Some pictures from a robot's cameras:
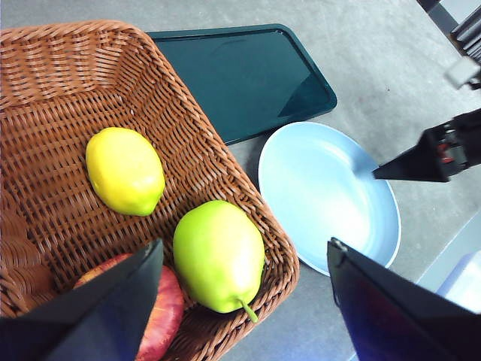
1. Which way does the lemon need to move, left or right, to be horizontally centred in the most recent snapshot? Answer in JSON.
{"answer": "right"}
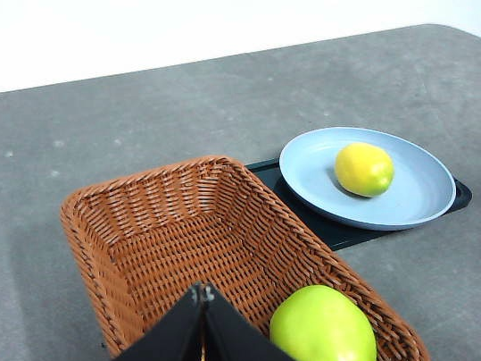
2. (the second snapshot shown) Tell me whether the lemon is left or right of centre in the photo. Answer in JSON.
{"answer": "right"}
